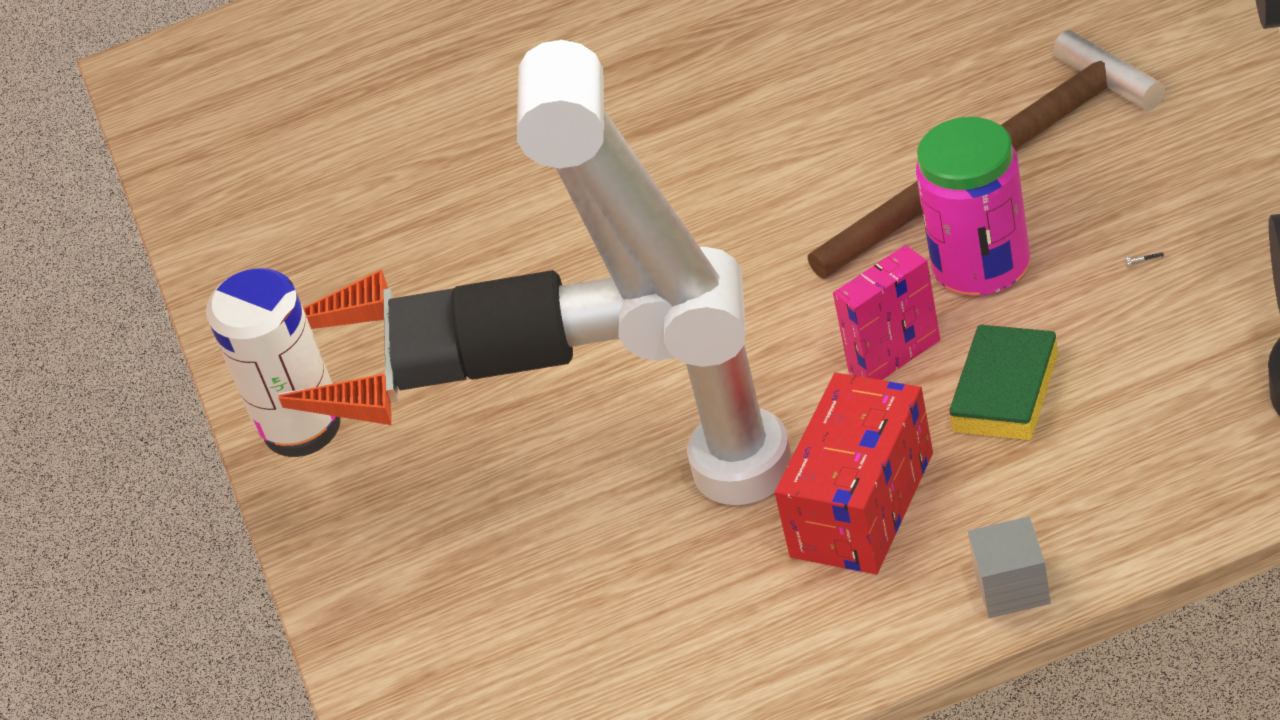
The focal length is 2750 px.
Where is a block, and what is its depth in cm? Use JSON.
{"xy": [1009, 567], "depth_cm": 195.4}
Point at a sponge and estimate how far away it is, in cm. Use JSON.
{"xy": [1004, 382], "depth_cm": 211.3}
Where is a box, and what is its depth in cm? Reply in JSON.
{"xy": [887, 315], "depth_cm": 213.7}
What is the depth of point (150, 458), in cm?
348.2
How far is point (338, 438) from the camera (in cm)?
224.8
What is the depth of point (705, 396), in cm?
205.0
